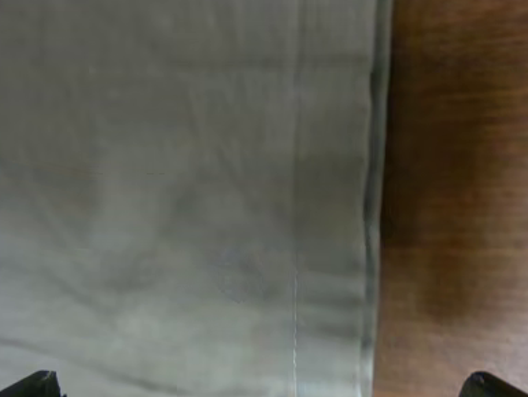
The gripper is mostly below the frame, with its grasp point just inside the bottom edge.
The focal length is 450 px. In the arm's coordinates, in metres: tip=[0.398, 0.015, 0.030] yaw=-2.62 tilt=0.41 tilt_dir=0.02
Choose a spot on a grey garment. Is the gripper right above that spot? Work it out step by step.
Grey garment: pixel (104, 143)
Spot straight below the gripper: (311, 317)
Offset right in the picture ≈ -0.071 m
Offset up in the picture ≈ 0.049 m
Picture right, in the arm's axes = (cos(yaw), sin(yaw)) = (cos(-2.62), sin(-2.62)) = (-0.867, -0.498)
Picture up, in the arm's axes = (-sin(yaw), cos(yaw)) = (0.498, -0.867)
Move = offset right × picture right + offset up × picture up = -0.071 × (-0.867, -0.498) + 0.049 × (0.498, -0.867) = (0.086, -0.007) m
New position = tip + move = (0.398, 0.015) + (0.086, -0.007) = (0.484, 0.008) m
Distance to move = √(0.086² + (-0.007)²) = 0.086 m
Lined up (within 0.02 m)? 0.086 ≥ 0.02, so no
